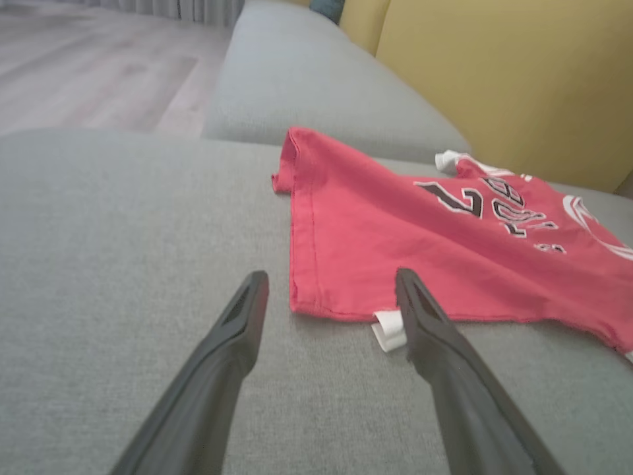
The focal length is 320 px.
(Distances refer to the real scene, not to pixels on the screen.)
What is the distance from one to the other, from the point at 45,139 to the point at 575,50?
794mm

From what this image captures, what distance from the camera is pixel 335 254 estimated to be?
0.25m

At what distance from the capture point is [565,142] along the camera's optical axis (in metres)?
0.60

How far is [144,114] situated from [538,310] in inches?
57.85

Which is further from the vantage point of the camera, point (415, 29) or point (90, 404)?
point (415, 29)

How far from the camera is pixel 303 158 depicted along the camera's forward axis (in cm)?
30.7

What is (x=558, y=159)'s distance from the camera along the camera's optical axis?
62.1cm

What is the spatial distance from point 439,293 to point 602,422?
13.1 cm

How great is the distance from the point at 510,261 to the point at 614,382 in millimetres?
112

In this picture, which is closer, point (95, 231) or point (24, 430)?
point (24, 430)

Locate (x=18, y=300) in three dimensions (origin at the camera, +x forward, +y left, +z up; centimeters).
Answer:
(18.9, 17.7, -3.7)

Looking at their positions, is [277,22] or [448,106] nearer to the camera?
[448,106]

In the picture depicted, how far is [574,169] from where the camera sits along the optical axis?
63.5cm

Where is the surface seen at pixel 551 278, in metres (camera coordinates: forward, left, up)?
(0.261, -0.200, -0.035)

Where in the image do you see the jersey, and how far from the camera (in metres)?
(469, 256), 0.253 metres

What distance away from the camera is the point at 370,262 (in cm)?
25.2

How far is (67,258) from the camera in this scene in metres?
0.22

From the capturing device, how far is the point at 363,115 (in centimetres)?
64.2
